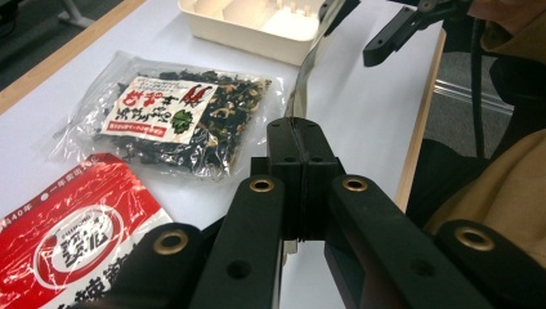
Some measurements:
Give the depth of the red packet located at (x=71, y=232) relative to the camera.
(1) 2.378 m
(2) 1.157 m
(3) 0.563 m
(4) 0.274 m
4
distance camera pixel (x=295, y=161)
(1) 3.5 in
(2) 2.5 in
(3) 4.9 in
1
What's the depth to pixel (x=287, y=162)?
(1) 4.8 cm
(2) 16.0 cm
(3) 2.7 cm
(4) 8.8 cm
4
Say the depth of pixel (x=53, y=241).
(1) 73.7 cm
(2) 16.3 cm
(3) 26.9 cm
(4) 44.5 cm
3
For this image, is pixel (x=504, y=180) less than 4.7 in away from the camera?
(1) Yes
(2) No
2
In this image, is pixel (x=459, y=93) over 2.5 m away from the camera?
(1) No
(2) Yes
1
